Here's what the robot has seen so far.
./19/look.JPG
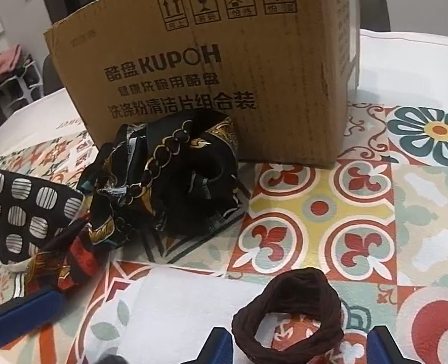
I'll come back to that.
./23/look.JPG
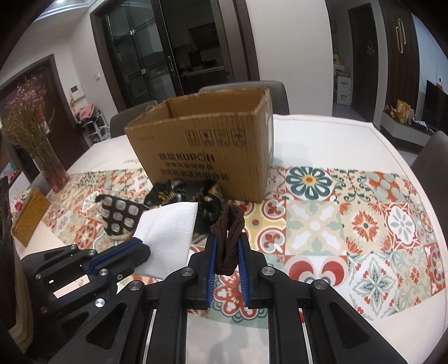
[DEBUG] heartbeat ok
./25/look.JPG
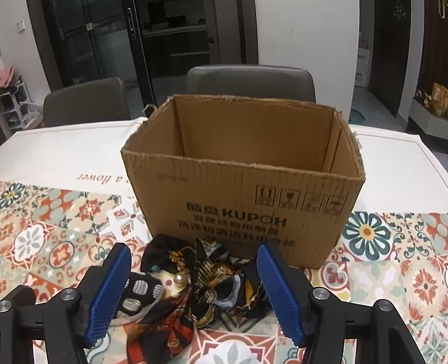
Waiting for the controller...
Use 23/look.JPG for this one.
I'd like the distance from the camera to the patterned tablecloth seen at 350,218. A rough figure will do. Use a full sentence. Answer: The patterned tablecloth seen at 350,218 sits 220 mm from the camera.
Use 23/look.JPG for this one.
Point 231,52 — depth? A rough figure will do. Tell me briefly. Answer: Point 231,52 is at a depth of 1148 mm.
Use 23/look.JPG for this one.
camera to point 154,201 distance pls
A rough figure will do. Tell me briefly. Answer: The camera is separated from point 154,201 by 310 mm.
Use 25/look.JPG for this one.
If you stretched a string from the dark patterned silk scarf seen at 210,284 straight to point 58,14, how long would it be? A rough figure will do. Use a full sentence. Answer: Taking depth into account, the dark patterned silk scarf seen at 210,284 and point 58,14 are 2005 mm apart.
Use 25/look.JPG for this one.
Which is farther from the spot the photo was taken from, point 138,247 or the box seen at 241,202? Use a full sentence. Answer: Comparing point 138,247 with the box seen at 241,202, the object at greater depth is point 138,247.
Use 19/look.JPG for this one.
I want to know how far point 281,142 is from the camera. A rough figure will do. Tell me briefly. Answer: Measured from the camera, point 281,142 is 206 mm away.
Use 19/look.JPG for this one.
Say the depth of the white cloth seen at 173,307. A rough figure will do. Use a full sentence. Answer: The depth of the white cloth seen at 173,307 is 158 mm.
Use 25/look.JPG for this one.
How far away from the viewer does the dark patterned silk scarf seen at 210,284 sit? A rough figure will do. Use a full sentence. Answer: Looking through the camera, the dark patterned silk scarf seen at 210,284 is about 215 mm away.
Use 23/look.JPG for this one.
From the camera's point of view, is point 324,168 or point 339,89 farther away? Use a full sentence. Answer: Of point 339,89 and point 324,168, the more distant from the viewpoint is point 339,89.
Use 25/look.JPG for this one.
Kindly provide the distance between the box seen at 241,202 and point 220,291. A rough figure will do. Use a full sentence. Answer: As the crow flies, the box seen at 241,202 to point 220,291 is 89 mm.
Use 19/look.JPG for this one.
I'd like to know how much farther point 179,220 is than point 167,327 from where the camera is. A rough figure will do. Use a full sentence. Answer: With point 167,327 set to zero depth, point 179,220 sits at 35 mm.
